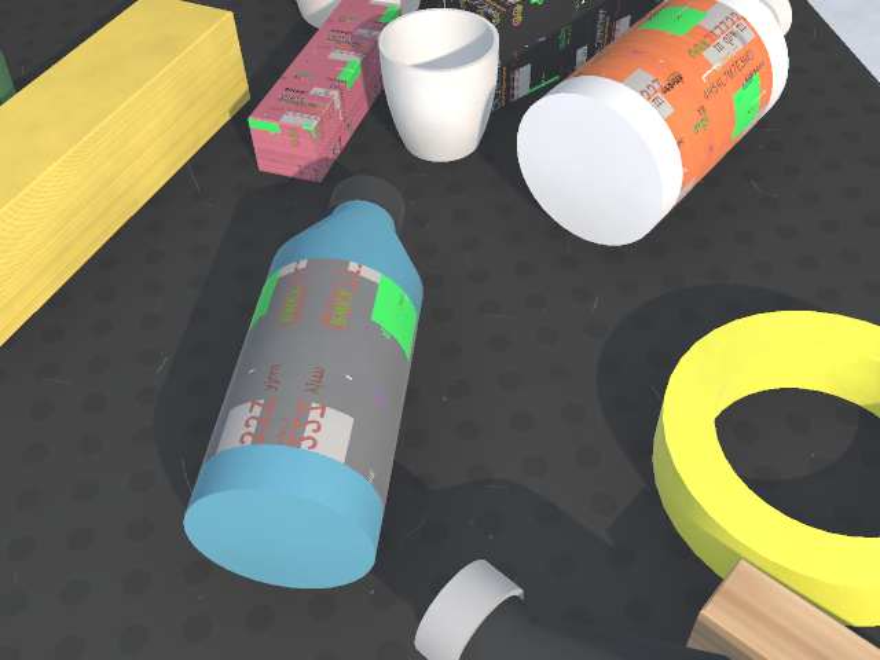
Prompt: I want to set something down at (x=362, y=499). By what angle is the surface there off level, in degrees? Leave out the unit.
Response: 60

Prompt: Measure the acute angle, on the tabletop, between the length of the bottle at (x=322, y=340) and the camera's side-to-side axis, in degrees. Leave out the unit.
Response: 83

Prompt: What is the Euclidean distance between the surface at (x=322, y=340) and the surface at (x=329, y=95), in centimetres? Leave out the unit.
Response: 17.6

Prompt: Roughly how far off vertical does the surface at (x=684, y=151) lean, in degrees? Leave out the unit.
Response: 24

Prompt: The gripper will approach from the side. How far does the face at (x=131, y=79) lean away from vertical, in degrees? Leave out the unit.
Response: 90

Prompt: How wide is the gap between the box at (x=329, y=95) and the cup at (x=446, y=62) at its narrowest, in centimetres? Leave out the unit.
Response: 1.7

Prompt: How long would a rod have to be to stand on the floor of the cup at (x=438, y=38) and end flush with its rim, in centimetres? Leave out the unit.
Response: 5.1

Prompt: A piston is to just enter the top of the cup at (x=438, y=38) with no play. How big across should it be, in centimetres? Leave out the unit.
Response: 5.0

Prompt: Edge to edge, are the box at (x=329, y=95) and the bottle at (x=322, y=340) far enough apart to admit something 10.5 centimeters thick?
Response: nope

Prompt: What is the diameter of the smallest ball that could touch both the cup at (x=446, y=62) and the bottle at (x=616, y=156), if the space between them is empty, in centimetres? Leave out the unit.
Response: 3.1

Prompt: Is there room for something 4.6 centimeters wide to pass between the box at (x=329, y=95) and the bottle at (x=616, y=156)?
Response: yep

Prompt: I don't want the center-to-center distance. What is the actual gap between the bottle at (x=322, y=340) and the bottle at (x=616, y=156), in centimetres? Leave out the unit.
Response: 5.8

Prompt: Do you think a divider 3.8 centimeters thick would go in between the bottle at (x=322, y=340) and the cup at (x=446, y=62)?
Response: yep

